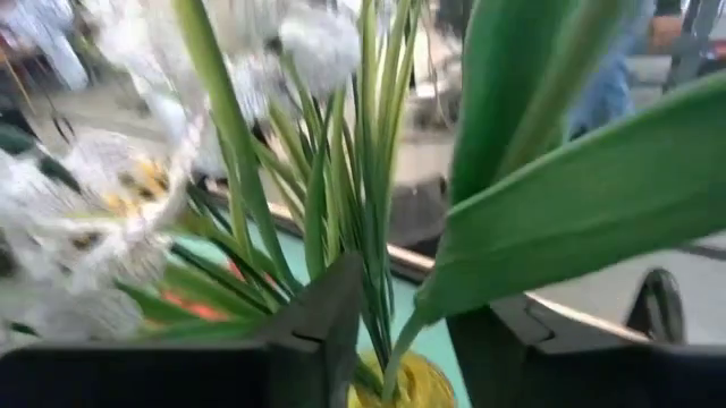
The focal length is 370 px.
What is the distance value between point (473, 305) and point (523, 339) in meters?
0.014

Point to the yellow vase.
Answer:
(414, 389)

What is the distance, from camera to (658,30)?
7.070 ft

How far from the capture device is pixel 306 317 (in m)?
0.067

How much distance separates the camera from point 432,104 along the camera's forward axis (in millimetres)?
3085

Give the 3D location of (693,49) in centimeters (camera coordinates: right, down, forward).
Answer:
(192.7, -92.1, 213.5)

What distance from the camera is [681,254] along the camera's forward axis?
1492 millimetres

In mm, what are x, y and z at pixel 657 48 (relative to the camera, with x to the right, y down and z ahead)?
(1766, -956, 2195)

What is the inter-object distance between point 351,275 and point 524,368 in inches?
1.68

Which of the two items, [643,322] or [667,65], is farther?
[667,65]

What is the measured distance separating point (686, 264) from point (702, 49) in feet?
4.936

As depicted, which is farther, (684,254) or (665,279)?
(684,254)

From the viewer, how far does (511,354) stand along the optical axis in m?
0.071

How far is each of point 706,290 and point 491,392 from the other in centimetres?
175.2

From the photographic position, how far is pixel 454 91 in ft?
10.517

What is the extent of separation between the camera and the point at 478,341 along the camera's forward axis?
0.087m

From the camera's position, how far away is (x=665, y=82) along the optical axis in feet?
7.888

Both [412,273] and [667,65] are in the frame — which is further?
[667,65]
